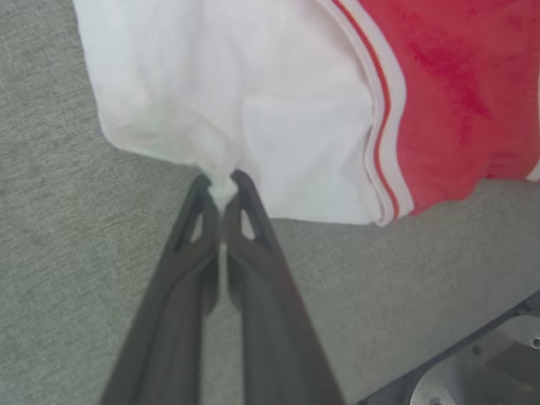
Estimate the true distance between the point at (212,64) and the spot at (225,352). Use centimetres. 10.9 centimetres
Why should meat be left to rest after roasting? Resting helps the meat keep more of its juices when it is sliced.
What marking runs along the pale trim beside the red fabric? A thin red stripe
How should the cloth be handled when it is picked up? Pinch a fold of it firmly but gently and lift slowly so it doesn't slip or snag.
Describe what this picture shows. A dark two-fingered gripper pinches a piece of white and red cloth lying on a grey surface, with part of a metal fixture in the lower right corner.
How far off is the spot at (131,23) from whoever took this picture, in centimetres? 13.5 centimetres
